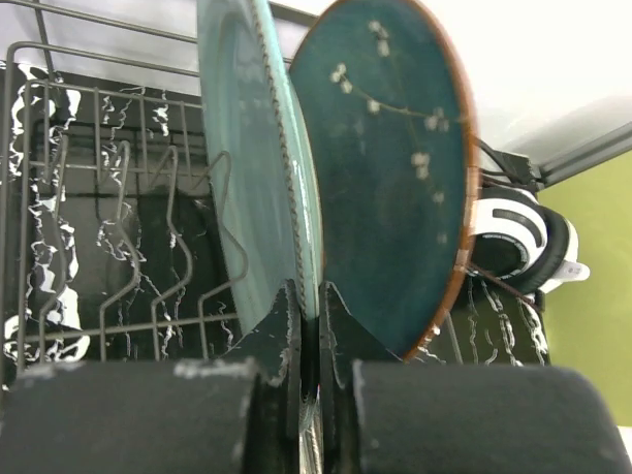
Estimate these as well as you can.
the point at x=425, y=115–the point at x=298, y=77 distance (centimetres): 13.1
the point at x=507, y=130 range from camera (centimetres): 50.4
the point at x=425, y=115 depth (from camera) (centimetres): 17.3
the point at x=298, y=77 depth value (centimetres): 27.5
measured depth of the point at x=311, y=367 (centimetres): 11.1
the point at x=27, y=130 depth (centimetres): 26.9
